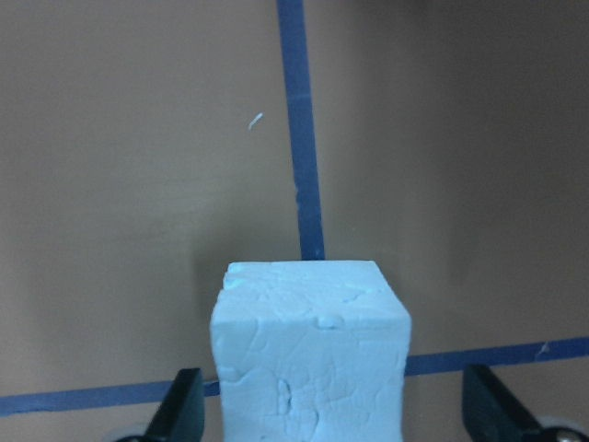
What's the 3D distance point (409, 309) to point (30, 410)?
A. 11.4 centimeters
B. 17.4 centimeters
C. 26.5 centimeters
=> B
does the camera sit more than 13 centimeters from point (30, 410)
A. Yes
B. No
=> A
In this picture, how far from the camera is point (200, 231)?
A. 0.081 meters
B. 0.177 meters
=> B
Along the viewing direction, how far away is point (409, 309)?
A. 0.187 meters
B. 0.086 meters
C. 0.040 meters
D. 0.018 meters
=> A
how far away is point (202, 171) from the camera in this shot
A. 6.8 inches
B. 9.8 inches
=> A
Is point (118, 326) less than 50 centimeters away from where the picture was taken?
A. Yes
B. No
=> A
